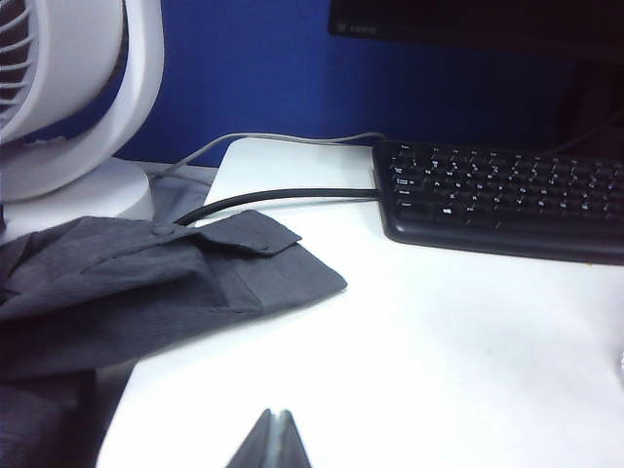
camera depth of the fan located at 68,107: 317 millimeters
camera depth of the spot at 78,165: 354 millimeters
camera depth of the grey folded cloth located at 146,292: 215 millimeters
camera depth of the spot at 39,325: 189 millimeters
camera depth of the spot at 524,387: 231 millimeters
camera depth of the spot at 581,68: 453 millimeters
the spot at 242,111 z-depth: 548 millimeters
